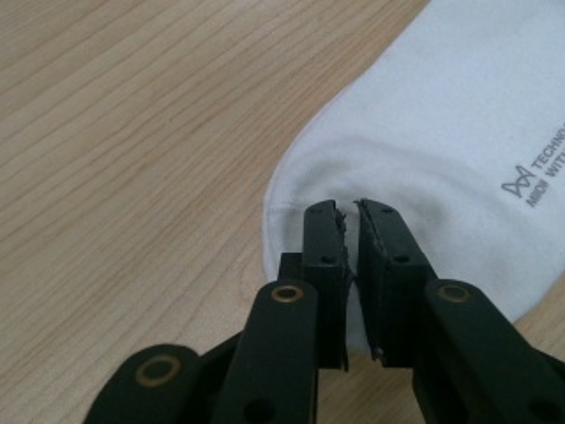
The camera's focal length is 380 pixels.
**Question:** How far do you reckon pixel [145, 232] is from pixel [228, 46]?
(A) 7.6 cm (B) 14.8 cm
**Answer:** (A)

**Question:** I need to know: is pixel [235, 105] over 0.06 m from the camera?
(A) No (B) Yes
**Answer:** (B)

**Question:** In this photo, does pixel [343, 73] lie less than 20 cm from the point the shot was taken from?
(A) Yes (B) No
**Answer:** (A)

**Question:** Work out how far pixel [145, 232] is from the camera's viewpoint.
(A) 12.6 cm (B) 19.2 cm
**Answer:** (A)

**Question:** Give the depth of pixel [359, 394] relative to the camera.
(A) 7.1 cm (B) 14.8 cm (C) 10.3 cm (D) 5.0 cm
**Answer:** (C)

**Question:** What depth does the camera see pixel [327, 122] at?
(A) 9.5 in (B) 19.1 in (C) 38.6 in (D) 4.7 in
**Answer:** (D)

